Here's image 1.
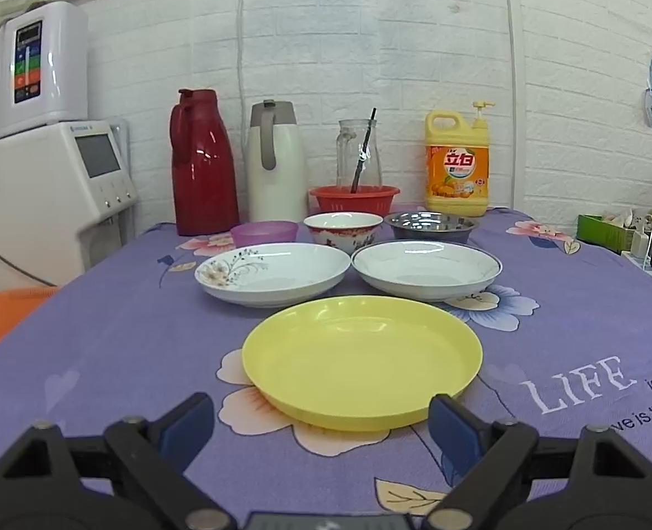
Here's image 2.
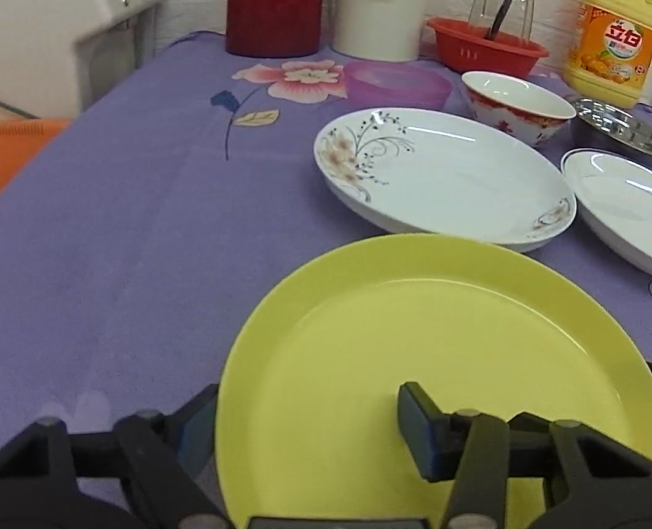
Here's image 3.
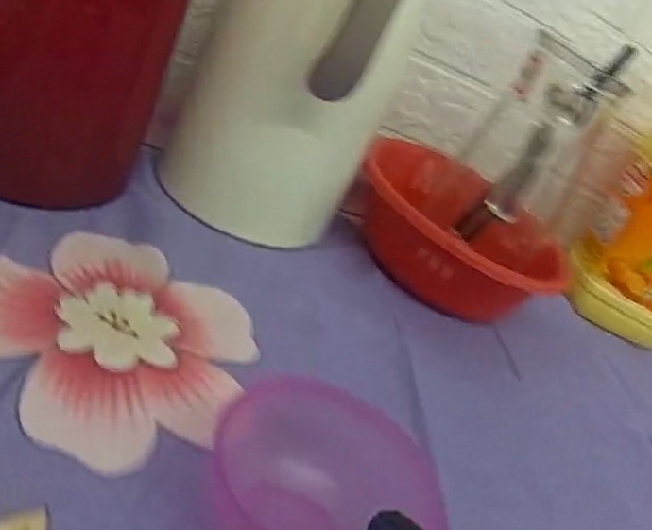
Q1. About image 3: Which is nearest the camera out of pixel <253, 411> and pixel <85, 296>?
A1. pixel <253, 411>

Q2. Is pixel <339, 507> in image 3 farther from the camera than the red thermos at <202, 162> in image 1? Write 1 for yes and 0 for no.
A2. 0

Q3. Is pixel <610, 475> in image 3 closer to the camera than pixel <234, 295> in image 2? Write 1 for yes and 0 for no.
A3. 0

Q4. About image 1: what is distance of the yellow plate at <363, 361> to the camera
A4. 31.6 centimeters

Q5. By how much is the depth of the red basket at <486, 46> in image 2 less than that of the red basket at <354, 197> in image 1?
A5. 25.3 centimeters

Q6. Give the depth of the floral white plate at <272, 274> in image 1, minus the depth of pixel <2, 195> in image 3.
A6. 13.7 centimeters

